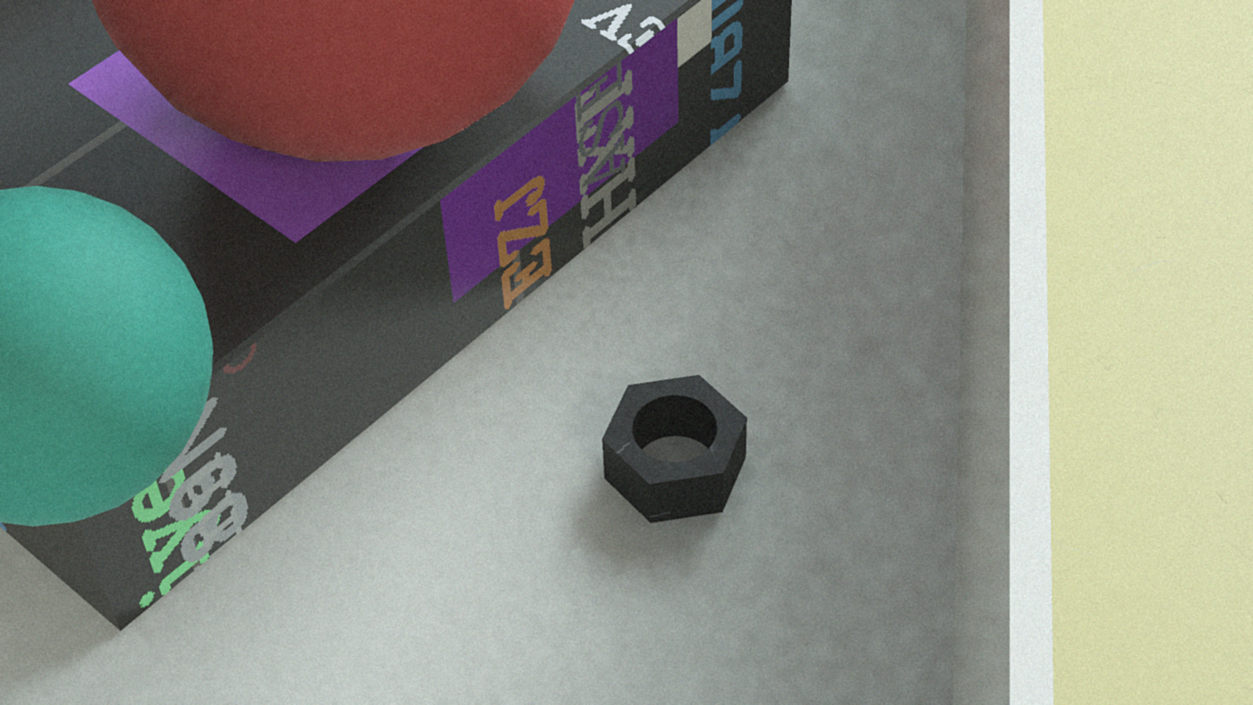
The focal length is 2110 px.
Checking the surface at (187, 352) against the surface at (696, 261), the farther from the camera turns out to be the surface at (696, 261).
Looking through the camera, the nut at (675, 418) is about 32.6 centimetres away.
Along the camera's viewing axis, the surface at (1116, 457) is 32.8 centimetres out.
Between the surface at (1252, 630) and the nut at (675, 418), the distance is 9.1 centimetres.
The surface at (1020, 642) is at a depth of 21.9 centimetres.
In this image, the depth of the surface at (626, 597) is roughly 31.0 centimetres.
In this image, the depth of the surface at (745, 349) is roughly 34.1 centimetres.
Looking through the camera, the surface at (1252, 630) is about 30.7 centimetres away.
